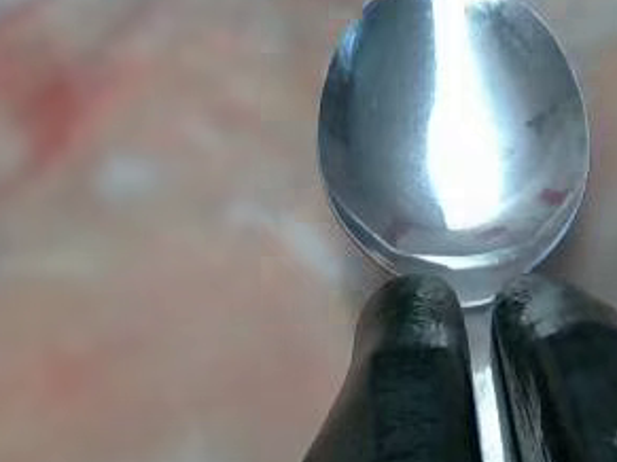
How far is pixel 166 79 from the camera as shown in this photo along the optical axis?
0.608 feet

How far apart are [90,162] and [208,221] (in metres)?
0.033

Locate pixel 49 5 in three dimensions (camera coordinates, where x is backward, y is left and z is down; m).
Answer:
(-0.214, 0.062, -0.054)

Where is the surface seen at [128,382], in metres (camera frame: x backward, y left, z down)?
(-0.133, 0.027, 0.023)

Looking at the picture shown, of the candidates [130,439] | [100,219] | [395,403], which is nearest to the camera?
[395,403]

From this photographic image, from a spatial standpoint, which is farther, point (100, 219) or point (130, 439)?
point (100, 219)

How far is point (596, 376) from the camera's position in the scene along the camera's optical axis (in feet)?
0.233

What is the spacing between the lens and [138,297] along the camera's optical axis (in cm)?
14.3

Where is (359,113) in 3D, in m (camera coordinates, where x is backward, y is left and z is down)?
(-0.137, -0.008, -0.019)

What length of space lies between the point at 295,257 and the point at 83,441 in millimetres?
42

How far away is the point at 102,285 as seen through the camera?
0.481 ft

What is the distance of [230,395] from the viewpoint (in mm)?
128

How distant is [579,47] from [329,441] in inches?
4.55

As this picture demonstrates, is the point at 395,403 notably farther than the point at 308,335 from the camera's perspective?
No

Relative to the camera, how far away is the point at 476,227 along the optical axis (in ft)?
0.421

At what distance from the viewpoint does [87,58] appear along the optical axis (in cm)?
19.5

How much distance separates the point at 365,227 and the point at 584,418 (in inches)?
2.72

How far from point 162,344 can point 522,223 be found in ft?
0.191

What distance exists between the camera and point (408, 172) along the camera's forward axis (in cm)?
13.2

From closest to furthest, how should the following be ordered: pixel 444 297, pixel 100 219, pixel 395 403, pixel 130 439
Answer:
pixel 395 403 < pixel 444 297 < pixel 130 439 < pixel 100 219

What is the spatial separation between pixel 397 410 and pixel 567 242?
72mm

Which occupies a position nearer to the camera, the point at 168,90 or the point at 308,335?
the point at 308,335

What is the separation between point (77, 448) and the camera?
127 mm
